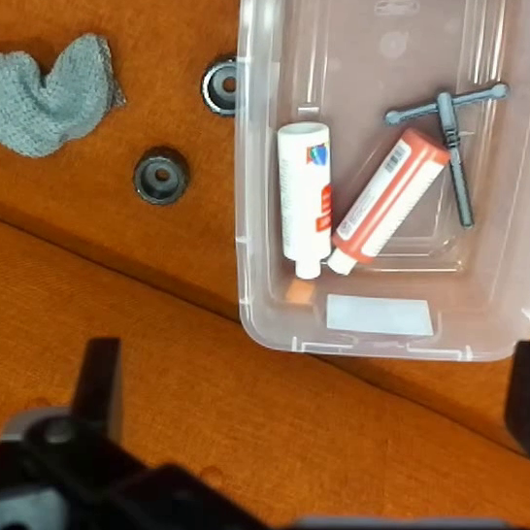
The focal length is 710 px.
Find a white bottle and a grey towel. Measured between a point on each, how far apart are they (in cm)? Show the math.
White bottle: pixel (305, 193), depth ≈ 73.9 cm
Grey towel: pixel (32, 99), depth ≈ 72.1 cm
Offset in the image plane ≈ 29.4 cm
Depth offset = 73.9 - 72.1 = 1.8 cm
Distance = √(offset in the image plane² + depth offset²) = √(29.4² + 1.8²) = 29.5 cm
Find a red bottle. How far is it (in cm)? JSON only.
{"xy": [391, 202], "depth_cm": 72.5}
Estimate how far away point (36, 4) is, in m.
0.739
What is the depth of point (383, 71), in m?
0.714
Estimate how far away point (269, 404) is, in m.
0.796
